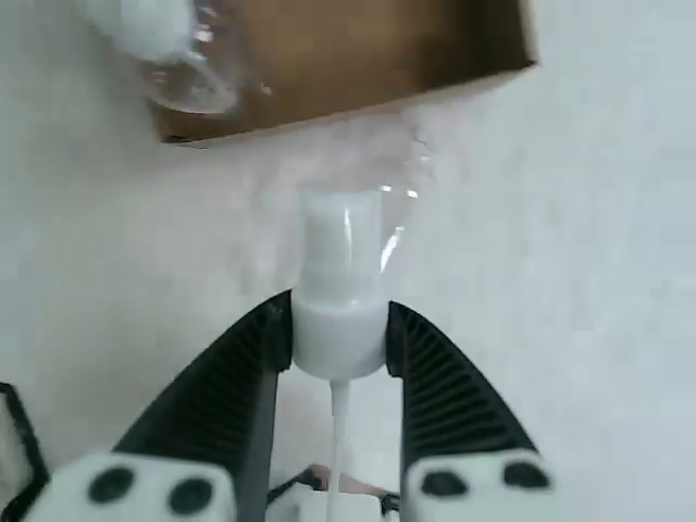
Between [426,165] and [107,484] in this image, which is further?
[426,165]

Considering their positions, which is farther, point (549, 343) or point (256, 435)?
point (549, 343)

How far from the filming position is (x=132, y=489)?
7.2cm

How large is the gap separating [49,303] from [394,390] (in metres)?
0.184

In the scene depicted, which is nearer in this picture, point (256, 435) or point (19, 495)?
point (256, 435)

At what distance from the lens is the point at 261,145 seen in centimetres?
24.2

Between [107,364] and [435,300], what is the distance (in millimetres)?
175

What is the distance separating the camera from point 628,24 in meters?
0.235

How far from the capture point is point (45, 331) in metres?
0.255

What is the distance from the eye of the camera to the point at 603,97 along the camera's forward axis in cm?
24.0

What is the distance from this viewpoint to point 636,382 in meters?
0.263

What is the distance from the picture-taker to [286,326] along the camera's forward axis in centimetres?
13.0

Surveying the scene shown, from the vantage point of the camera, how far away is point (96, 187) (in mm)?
244

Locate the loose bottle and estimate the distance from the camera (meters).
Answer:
(406, 200), 0.248 meters

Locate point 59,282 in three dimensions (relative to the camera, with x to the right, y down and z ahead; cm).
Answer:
(-15.2, 1.1, 25.1)

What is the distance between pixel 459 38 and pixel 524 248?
10.8cm

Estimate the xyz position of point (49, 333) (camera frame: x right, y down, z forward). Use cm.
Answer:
(-15.9, 3.7, 25.5)

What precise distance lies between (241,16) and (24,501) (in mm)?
282
